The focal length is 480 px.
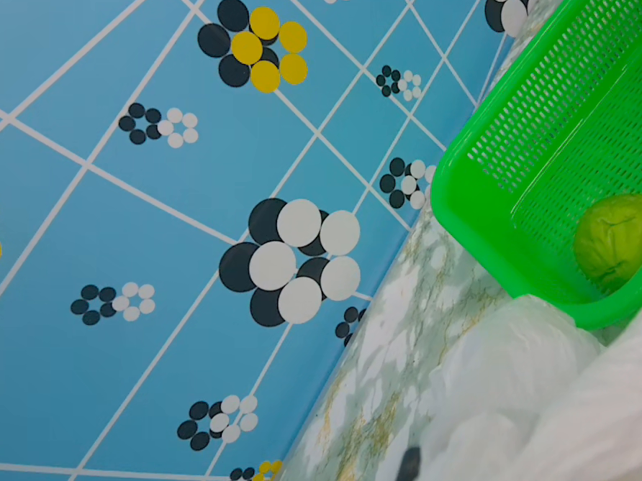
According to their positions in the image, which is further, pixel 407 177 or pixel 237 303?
pixel 407 177

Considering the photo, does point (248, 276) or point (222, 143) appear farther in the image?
point (248, 276)

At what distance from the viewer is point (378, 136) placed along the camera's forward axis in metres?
0.628

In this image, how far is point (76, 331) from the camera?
1.778ft

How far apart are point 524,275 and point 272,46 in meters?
0.370

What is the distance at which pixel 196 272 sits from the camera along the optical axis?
575mm

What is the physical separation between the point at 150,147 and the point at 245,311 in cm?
20.0

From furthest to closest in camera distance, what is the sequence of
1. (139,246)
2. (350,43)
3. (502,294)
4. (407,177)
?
(407,177)
(350,43)
(139,246)
(502,294)

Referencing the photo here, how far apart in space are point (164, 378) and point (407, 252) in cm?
30.1

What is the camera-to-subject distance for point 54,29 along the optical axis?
1.579ft

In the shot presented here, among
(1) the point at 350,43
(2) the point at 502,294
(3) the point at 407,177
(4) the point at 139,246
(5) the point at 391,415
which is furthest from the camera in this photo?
(3) the point at 407,177

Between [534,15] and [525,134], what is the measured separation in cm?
27.0

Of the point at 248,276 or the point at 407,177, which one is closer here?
the point at 248,276

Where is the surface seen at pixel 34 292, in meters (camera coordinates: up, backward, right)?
(-0.041, -0.522, -0.254)

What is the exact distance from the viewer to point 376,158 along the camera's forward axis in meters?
0.633

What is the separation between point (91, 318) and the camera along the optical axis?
1.786ft

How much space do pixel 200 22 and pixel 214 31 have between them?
0.57 inches

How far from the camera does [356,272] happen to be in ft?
2.140

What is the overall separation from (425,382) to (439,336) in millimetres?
46

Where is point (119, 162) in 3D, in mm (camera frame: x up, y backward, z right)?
(75, -524, -188)

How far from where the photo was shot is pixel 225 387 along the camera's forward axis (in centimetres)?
61.3

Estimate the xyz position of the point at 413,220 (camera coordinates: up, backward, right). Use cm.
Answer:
(2.8, -67.1, 13.6)

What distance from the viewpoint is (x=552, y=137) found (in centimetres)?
48.2
